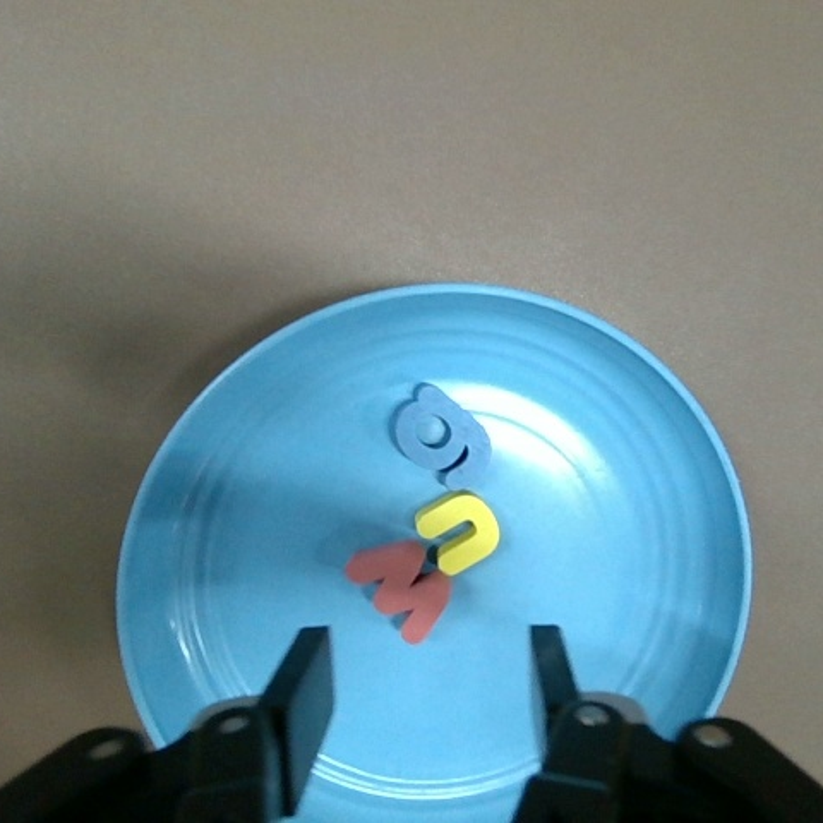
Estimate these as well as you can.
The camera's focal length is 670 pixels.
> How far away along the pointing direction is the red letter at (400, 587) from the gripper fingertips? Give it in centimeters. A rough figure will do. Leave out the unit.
5
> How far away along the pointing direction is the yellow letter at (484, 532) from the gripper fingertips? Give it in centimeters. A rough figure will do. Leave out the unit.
5
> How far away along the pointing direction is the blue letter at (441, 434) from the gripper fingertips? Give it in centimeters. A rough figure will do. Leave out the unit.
6
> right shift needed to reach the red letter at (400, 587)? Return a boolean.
False
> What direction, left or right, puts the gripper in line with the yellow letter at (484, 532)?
right
